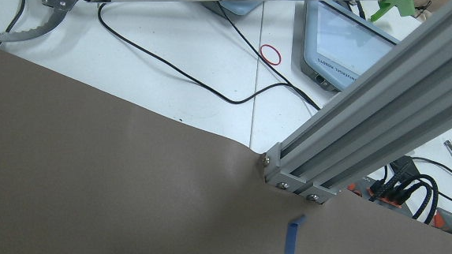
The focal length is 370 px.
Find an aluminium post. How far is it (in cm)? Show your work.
Location: (356, 147)
Edge pixels: (353, 84), (409, 151)
Span in pixels = √((409 − 353)² + (151 − 84)²) = 87 px
Actual span ≈ 6.4 cm
Distance = focal length × actual span ÷ span in pixels = 370 × 6.4 ÷ 87 = 27.2 cm
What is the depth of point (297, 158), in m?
0.298
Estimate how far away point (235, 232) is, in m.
0.298
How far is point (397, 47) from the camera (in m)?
0.225
